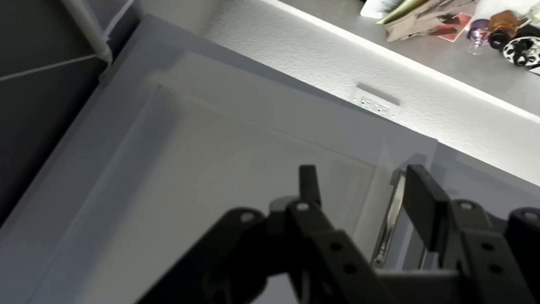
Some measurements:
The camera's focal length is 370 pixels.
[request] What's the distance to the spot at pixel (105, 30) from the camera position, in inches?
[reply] Approx. 16.9in
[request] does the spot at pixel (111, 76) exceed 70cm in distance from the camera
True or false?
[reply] False
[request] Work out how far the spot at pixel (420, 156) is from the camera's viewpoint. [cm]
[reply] Approx. 47.1cm
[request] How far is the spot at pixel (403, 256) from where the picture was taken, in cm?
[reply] Approx. 42.4cm
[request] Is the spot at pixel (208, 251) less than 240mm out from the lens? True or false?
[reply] True
